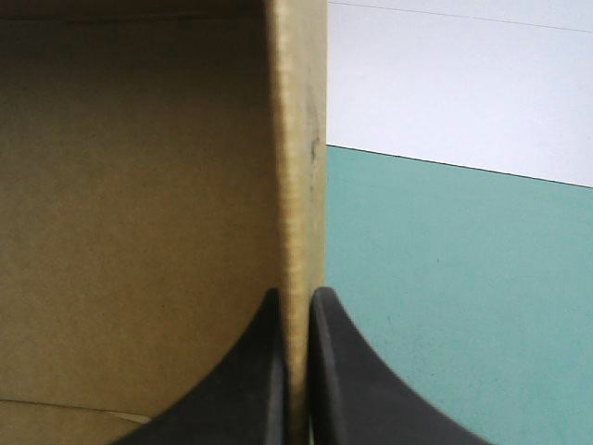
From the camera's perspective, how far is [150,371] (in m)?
0.206

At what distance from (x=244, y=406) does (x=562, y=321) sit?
47.7 centimetres

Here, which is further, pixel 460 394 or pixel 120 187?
pixel 460 394

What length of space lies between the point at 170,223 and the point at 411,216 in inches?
15.14

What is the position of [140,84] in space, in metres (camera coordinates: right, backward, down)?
(-0.062, -0.184, -0.046)

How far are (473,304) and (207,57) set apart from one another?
15.37 inches

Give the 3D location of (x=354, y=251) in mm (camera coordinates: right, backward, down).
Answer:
(65, -501, 56)

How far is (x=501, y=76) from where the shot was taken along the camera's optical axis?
1.932 ft

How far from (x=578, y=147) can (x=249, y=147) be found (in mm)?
536

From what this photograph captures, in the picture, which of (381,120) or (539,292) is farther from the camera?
(381,120)

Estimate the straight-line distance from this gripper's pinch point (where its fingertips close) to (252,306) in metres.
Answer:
0.076

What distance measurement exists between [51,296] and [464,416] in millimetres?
354

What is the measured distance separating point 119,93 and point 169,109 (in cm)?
2.2

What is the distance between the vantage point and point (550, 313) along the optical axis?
45.7 cm

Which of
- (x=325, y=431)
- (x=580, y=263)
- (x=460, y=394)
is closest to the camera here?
(x=325, y=431)

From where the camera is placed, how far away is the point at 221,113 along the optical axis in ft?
0.597

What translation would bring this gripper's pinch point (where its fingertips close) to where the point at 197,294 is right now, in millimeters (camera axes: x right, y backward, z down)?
(-43, -75, 8)

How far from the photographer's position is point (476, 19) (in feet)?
1.929

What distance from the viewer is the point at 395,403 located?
0.071 m

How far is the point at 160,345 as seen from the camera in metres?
0.203

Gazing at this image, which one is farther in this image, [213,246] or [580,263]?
[580,263]

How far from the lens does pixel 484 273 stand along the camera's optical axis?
484 mm

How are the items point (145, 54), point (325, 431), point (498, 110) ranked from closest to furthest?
point (325, 431) < point (145, 54) < point (498, 110)

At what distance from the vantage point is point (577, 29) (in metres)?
0.566

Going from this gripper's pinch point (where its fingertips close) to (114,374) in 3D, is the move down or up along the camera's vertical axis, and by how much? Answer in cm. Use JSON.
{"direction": "down", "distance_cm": 4.6}

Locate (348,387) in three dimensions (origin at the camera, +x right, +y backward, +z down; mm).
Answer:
(9, -75, 30)

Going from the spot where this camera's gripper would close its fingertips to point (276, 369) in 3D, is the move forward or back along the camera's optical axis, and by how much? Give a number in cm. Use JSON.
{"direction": "back", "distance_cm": 4.1}
